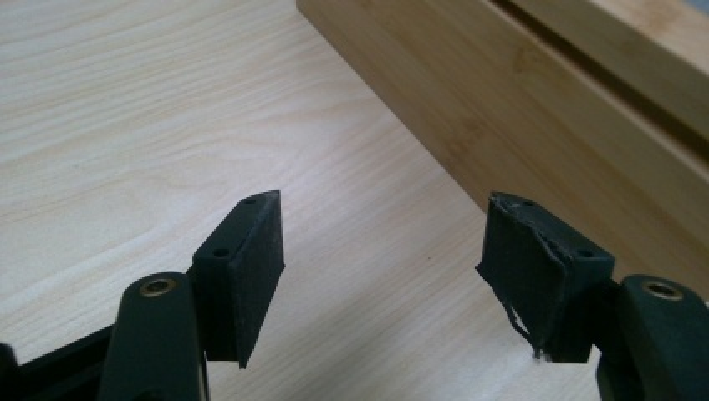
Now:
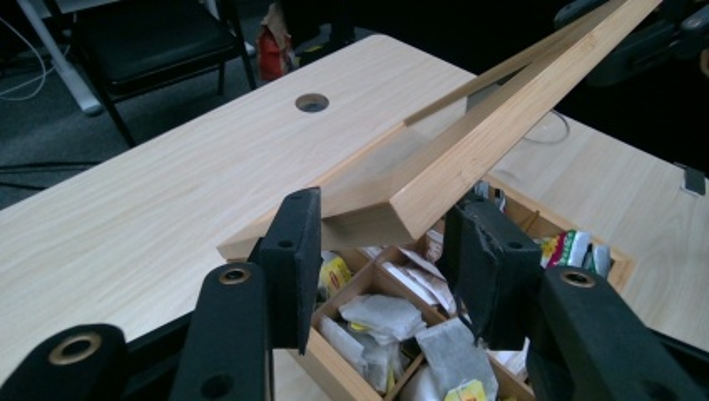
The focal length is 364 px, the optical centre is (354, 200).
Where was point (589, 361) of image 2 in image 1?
on the gripper
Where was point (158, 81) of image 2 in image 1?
out of view
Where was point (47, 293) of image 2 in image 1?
out of view
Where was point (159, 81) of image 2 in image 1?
out of view
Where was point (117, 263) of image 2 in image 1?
out of view
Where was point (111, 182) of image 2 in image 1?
out of view
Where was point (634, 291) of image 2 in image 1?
out of view
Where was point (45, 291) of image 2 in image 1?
out of view
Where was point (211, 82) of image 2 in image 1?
out of view
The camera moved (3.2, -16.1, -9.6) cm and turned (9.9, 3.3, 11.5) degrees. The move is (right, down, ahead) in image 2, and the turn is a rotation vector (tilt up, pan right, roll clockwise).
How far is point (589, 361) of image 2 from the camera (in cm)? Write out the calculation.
Same point in image 1: it moves with the camera, so can't triangulate
Estimated depth ≈ 4.9 cm
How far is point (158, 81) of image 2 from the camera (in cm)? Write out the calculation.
Same point in image 1: out of view, so can't triangulate
Estimated depth ≈ 101.7 cm
